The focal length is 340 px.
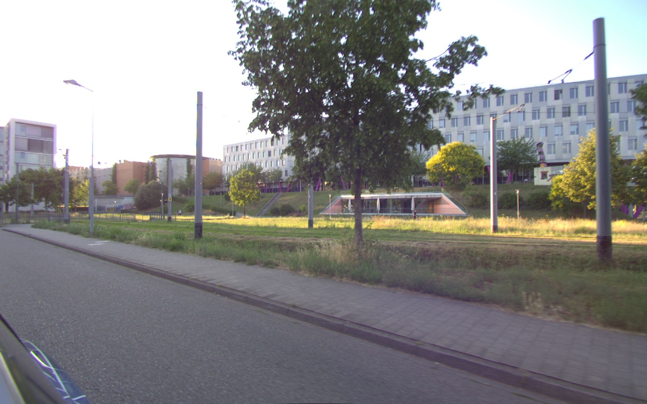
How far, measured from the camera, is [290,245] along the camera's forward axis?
12.2m

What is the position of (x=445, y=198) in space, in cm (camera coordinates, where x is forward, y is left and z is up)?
(6263, -2372, 38)

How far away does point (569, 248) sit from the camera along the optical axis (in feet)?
33.3

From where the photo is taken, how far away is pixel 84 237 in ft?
55.4

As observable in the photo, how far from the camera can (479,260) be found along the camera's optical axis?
9581 mm

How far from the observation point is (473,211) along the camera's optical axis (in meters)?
54.9

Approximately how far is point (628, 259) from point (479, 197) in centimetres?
5013

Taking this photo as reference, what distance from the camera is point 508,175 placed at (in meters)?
78.4

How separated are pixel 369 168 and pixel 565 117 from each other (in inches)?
3232

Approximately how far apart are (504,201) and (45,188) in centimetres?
8478

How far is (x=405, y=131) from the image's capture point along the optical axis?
6595 mm

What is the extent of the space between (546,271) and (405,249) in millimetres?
3733

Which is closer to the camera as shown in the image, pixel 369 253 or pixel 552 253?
pixel 369 253

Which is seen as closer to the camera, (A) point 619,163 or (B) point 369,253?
(B) point 369,253

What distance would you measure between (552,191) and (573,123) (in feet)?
82.8

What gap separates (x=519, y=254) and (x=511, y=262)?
65 cm

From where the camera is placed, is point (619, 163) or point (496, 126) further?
point (619, 163)

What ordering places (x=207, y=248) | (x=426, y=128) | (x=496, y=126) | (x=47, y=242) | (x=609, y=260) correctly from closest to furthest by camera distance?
(x=426, y=128) < (x=609, y=260) < (x=207, y=248) < (x=47, y=242) < (x=496, y=126)

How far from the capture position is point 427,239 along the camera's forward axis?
45.6 ft

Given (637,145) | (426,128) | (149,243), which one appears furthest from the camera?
(637,145)

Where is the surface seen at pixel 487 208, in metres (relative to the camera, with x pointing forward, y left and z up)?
(54.43, -27.28, -1.29)

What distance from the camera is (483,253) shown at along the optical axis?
9.86 metres

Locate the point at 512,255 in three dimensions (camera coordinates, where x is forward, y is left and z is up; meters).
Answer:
(9.51, -5.49, -1.51)
